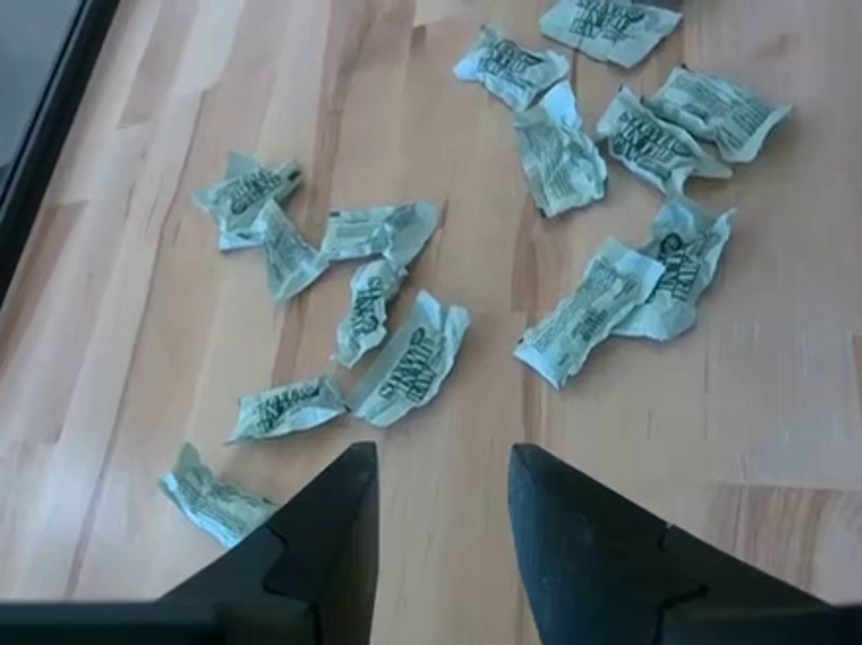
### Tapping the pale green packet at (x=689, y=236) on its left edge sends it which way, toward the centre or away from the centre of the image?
away from the centre

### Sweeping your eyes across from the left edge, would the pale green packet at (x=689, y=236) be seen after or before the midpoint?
after

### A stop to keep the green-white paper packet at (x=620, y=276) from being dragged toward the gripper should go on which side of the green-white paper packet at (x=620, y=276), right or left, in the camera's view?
left

